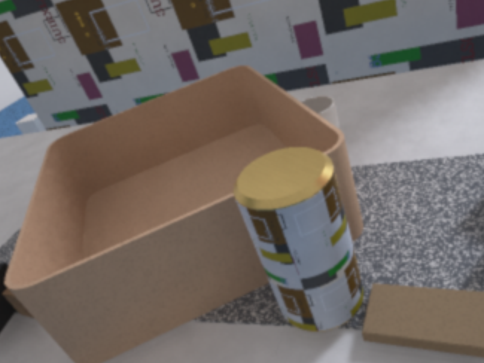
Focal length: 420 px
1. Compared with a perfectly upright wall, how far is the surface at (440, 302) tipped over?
90°
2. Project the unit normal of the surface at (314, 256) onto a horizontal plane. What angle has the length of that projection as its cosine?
0°
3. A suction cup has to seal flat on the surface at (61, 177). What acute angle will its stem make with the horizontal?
0°
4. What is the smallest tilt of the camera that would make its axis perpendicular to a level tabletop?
60°
